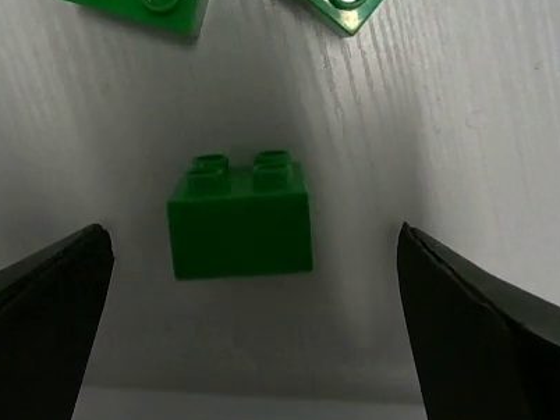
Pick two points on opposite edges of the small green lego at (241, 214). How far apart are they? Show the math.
Actual span ≈ 3.1 cm
Opposite edges: (169, 219), (308, 210)
Span in the image = √((308 - 169)² + (219 - 210)²) = 139 px
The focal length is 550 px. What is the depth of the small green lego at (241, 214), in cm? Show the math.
Distance from the camera = focal length · actual span / span in the image = 550 · 3.1 / 139 = 12.3 cm
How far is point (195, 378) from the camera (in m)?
0.165
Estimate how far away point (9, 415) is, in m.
0.095
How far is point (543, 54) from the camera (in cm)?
14.3
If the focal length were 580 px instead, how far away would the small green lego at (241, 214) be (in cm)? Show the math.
Distance from the camera = focal length · actual span / span in the image = 580 · 3.1 / 139 = 12.9 cm
